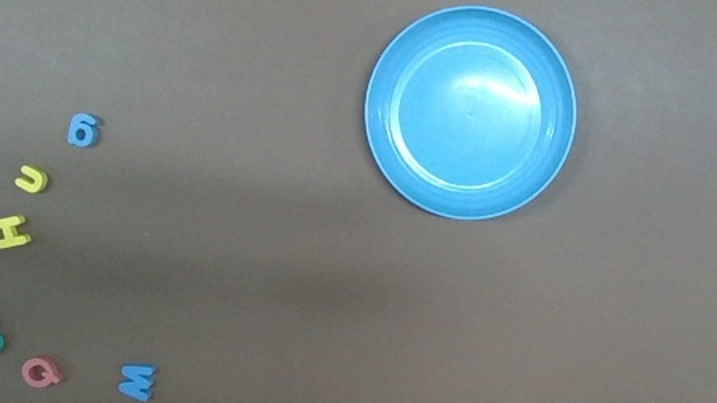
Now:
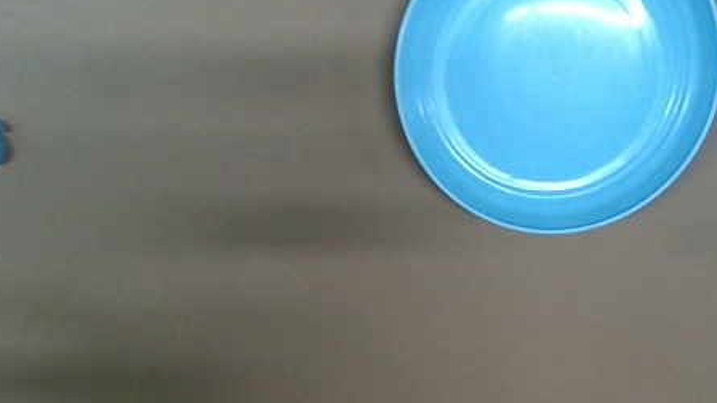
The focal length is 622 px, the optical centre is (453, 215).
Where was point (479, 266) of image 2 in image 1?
[414, 245]
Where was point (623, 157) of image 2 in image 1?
[514, 173]
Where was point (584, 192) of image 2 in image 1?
[487, 195]
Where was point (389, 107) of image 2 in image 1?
[361, 129]
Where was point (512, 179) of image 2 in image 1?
[439, 183]
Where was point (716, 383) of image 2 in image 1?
[582, 348]
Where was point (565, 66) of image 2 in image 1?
[478, 110]
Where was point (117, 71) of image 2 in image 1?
[183, 90]
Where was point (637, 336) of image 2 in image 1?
[524, 307]
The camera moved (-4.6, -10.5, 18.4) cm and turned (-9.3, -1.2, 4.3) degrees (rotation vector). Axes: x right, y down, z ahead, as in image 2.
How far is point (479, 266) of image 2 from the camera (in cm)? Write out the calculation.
Match in image 1: (414, 245)
Lens distortion: small
With the camera's turn undone = (414, 245) rotated by (9.3, 1.2, -4.3) degrees = (425, 146)
Parallax in y = 146 - 266 = -120 px
Pixels from centre = 146 - 215 = -69 px
Depth = (focal length × move down - pixels from centre × move ahead) / parallax = (622 × (-10.5) - (-69) × 18.4) / (-120) = (-6531 - (-1269.6)) / (-120) = -5261.4 / (-120) = 43.8 cm
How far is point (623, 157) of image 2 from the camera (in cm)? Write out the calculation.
Match in image 1: (514, 173)
Lens distortion: small
With the camera's turn undone = (514, 173) rotated by (9.3, 1.2, -4.3) degrees = (522, 64)
Parallax in x = 522 - 623 = -101 px
Pixels from centre = 522 - 453 = 69 px
Depth = (focal length × move right - pixels from centre × move ahead) / parallax = (622 × (-4.6) - 69 × 18.4) / (-101) = (-2861.2 - 1269.6) / (-101) = -4130.8 / (-101) = 40.9 cm
